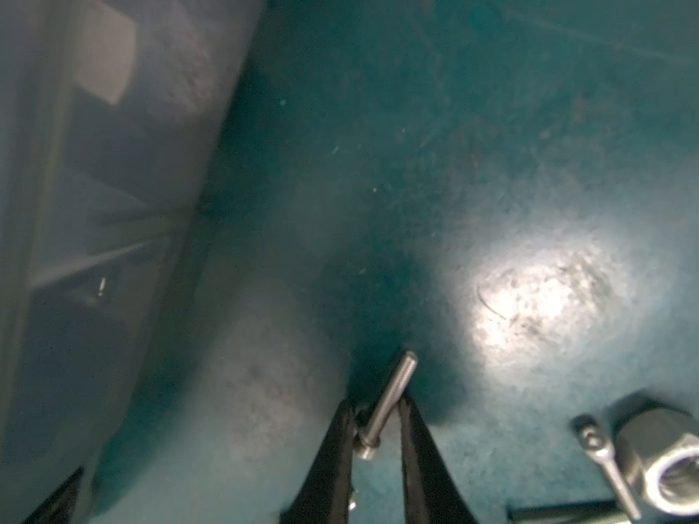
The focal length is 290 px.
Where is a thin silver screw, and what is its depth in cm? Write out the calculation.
Position in the image: (367, 441)
Edge pixels: (359, 456), (410, 351)
Size in the image = √((410 − 359)² + (456 − 351)²) = 117 px
Physical size ≈ 3.8 cm
Distance from the camera = focal length × physical size ÷ size in the image = 290 × 3.8 ÷ 117 = 9.4 cm
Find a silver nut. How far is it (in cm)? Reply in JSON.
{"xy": [684, 490], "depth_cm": 8.5}
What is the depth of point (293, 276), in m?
0.085
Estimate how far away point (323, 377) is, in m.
0.093
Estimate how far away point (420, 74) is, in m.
0.069
